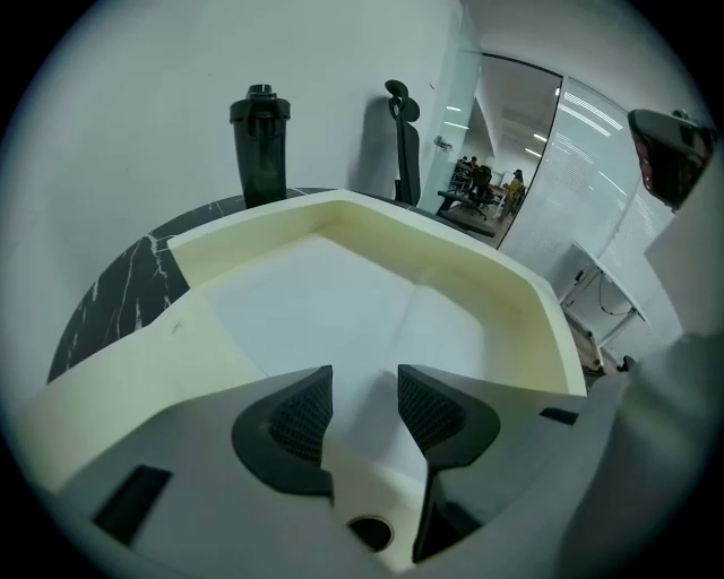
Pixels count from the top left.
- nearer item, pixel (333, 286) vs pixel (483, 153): pixel (333, 286)
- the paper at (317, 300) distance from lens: 0.153 m
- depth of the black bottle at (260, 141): 0.176 m
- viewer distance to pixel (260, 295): 0.147 m
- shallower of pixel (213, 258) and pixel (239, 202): pixel (213, 258)
